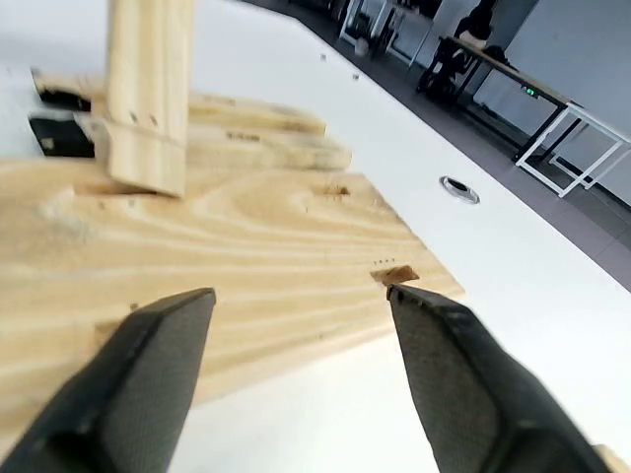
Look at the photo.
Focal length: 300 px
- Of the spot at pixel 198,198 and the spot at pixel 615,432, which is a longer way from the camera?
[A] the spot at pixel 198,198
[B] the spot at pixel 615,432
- B
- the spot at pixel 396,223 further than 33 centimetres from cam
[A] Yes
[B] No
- B
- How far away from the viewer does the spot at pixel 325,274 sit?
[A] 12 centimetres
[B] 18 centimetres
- B
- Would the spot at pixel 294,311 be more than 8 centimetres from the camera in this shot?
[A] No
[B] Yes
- B
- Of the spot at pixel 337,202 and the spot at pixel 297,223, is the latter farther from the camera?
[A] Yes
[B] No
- B
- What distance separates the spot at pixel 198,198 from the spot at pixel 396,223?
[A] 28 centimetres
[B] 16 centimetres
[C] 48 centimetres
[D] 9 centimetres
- B
